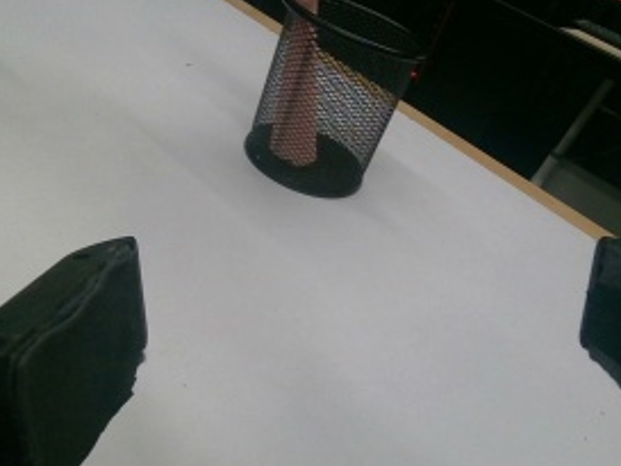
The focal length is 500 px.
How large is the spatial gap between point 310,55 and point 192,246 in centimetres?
11.9

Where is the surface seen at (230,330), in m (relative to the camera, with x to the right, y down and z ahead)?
(-0.032, 0.040, 0.204)

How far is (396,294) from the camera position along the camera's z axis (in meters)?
0.261

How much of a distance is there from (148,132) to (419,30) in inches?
74.81

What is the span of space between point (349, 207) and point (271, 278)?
9.4 cm

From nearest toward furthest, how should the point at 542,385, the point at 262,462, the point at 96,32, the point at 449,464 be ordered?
the point at 262,462 → the point at 449,464 → the point at 542,385 → the point at 96,32

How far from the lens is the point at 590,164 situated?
1.622 m

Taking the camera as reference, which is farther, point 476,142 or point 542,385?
point 476,142

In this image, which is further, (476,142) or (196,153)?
(476,142)

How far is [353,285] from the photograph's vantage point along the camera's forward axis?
0.838 feet

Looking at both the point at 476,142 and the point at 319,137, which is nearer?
the point at 319,137

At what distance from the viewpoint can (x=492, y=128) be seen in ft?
5.485

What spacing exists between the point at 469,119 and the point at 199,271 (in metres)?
1.706

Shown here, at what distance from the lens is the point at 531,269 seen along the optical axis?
334 mm

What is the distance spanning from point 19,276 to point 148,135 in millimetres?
132

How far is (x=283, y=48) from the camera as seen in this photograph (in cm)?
27.8

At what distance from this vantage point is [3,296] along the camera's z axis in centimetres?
18.0

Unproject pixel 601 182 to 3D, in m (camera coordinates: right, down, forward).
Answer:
(0.942, -0.162, 1.568)

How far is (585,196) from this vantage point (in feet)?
5.192

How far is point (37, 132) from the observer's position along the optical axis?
261 mm

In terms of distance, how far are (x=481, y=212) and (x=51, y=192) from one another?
290 mm

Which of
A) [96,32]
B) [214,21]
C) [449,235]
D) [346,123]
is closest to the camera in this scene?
[346,123]

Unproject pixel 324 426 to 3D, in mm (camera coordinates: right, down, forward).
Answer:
(5, 72, 185)
